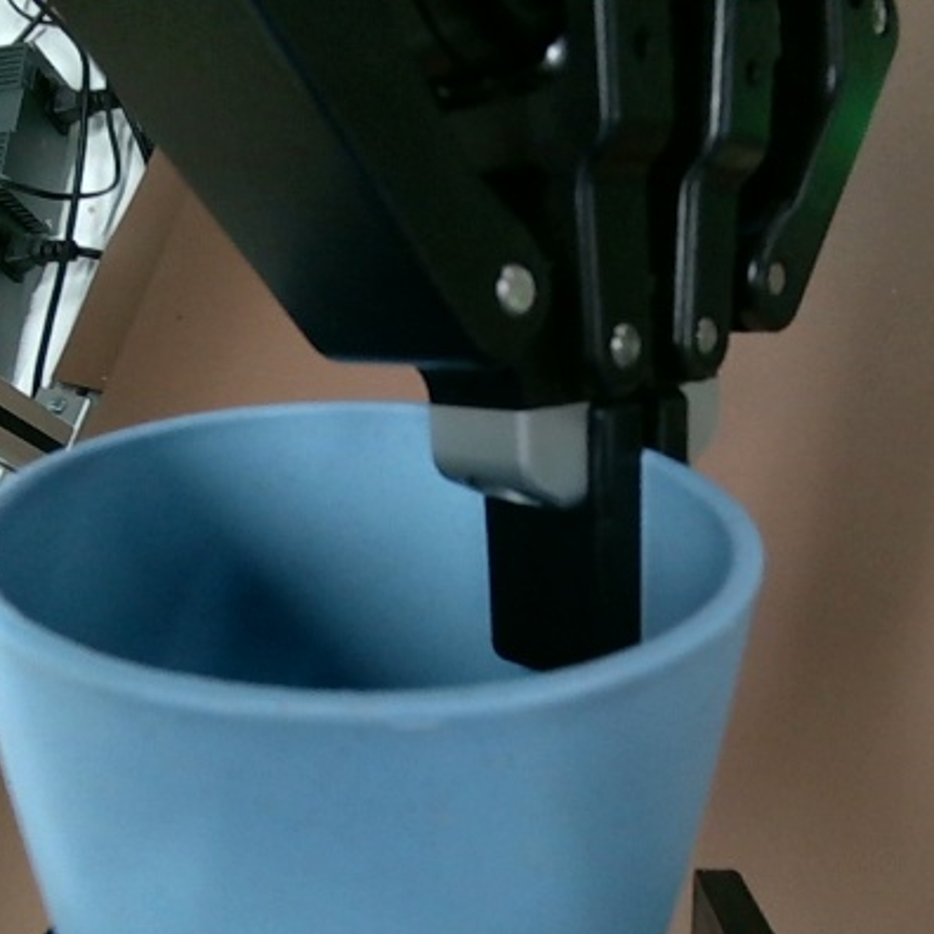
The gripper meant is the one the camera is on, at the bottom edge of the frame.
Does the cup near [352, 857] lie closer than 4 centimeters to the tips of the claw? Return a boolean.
false
